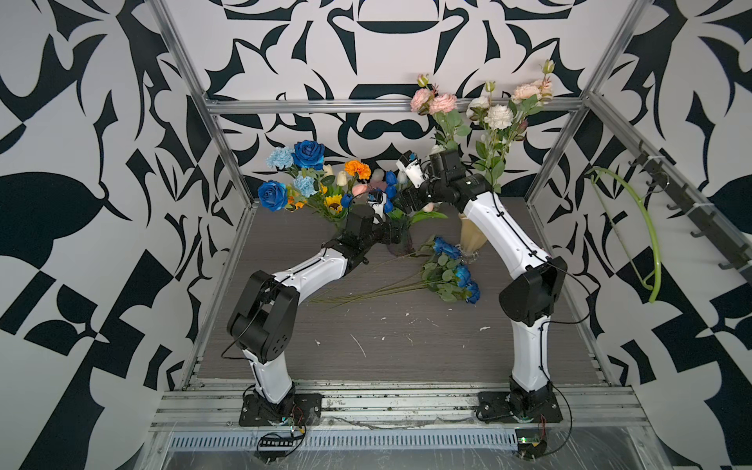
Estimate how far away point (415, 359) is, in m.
0.840
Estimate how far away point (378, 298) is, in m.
0.954
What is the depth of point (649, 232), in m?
0.693
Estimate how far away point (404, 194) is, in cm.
77.2
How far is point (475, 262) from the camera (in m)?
1.042
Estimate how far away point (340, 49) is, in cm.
83.3
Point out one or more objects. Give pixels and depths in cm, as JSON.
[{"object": "blue rose", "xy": [440, 246], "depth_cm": 102.5}, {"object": "blue rose low", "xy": [462, 291], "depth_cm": 93.2}, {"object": "green curved hose", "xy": [655, 295], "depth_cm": 68.6}, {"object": "mixed sunflower bouquet", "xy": [299, 175], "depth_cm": 66.8}, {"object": "black hook rail", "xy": [691, 202], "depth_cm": 61.1}]
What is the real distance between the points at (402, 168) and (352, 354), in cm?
53.9
